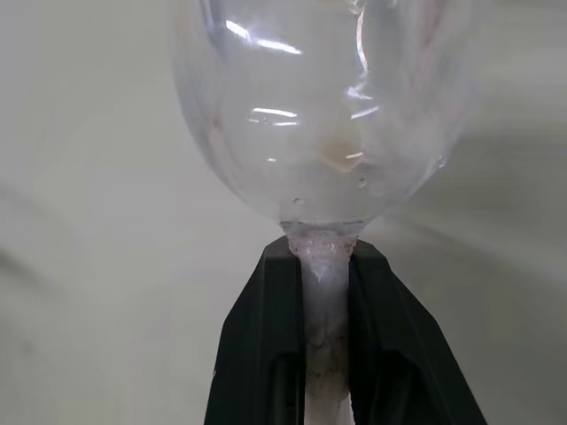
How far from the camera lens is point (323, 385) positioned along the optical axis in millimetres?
73

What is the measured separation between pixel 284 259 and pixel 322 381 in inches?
1.05

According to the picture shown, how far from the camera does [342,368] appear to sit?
0.242 feet

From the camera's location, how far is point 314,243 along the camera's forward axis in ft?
0.247

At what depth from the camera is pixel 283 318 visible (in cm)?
6.2

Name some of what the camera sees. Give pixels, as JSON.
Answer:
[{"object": "wine glass", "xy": [323, 116]}]

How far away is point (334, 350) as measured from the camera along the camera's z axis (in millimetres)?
74

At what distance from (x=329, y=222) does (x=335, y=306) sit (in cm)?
1.9

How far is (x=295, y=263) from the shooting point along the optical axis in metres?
0.074

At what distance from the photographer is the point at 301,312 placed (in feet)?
0.210

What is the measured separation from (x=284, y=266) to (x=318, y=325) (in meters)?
0.015

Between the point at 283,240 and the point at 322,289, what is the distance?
17 mm

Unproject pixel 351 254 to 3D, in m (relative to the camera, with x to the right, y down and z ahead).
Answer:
(0.016, 0.009, 0.076)

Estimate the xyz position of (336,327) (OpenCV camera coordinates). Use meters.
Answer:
(0.012, 0.024, 0.074)

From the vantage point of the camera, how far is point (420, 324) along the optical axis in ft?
0.213
